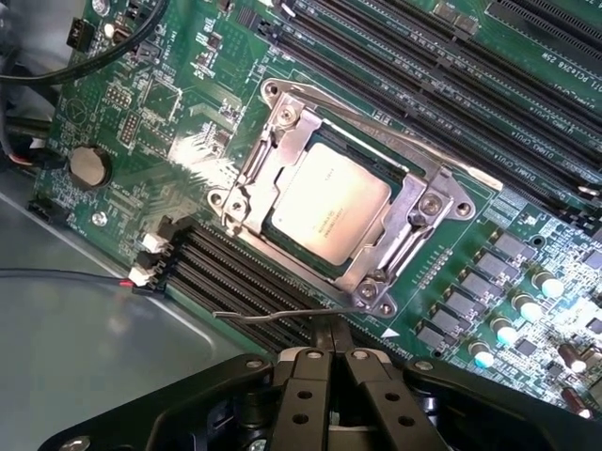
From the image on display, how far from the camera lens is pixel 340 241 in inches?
6.28

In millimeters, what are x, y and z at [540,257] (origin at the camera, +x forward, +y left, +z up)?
(149, -98, -11)

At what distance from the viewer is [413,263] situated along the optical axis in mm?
162

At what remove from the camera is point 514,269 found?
15.1 cm

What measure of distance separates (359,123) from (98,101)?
0.418 feet

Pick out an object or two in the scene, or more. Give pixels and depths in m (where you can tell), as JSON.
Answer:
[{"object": "green motherboard", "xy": [142, 132], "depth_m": 0.177}, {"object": "thin wire lever", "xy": [283, 315]}, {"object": "silvery socket bracket", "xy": [414, 221], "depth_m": 0.152}, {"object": "cpu", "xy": [329, 201], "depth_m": 0.156}]

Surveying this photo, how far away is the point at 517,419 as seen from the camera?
7.8 centimetres

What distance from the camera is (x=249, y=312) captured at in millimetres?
186

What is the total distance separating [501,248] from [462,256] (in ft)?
0.05

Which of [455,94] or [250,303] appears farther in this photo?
[250,303]

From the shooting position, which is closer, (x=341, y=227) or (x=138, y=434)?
(x=138, y=434)

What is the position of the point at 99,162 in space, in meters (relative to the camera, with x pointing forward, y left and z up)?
(0.181, 0.099, 0.034)

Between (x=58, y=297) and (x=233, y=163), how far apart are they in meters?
0.10

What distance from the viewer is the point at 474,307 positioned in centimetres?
15.9

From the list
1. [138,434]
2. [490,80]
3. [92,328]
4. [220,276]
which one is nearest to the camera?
[138,434]

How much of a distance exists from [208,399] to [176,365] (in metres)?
0.09

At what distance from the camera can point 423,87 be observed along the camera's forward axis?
0.462 ft

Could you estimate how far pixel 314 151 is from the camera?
0.15m
